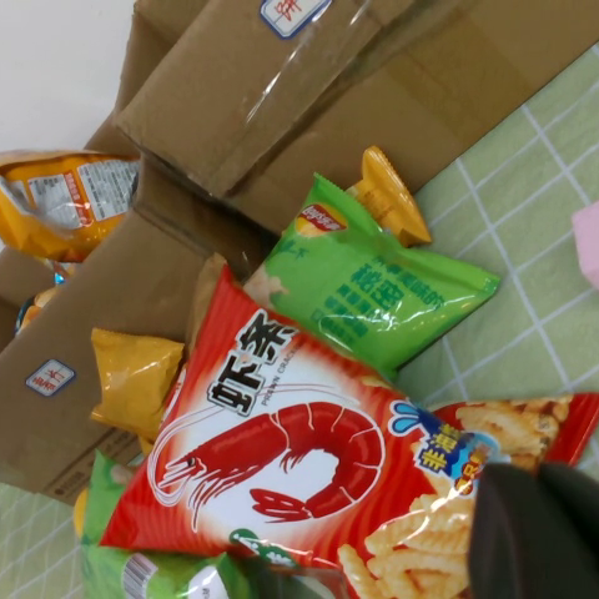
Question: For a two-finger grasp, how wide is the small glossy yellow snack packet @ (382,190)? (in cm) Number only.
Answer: 2.8

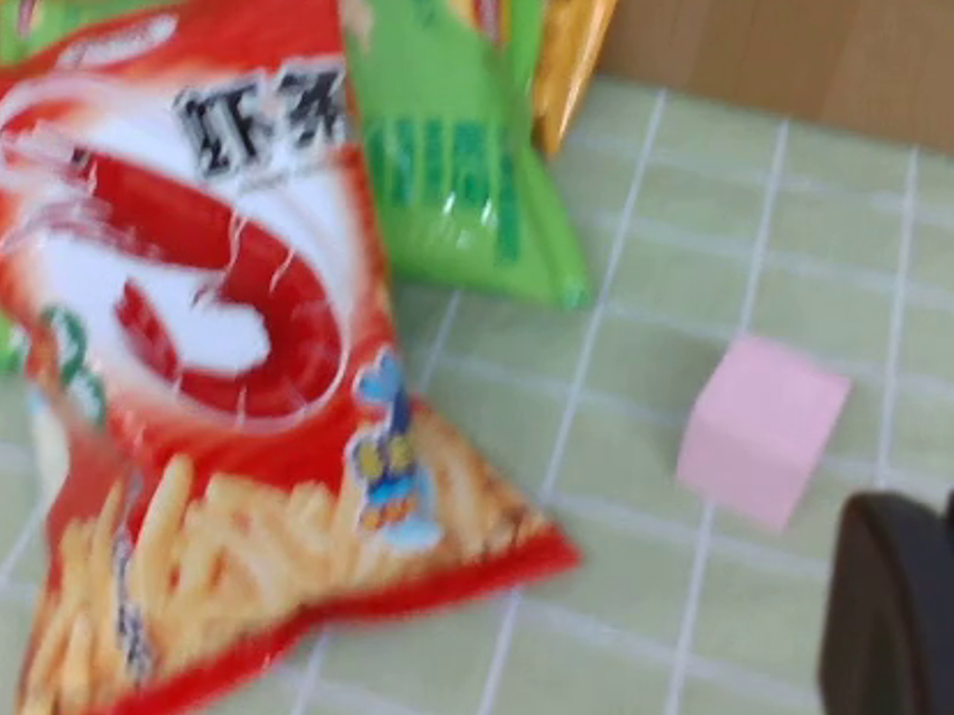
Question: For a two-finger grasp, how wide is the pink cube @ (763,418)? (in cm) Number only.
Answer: 3.8

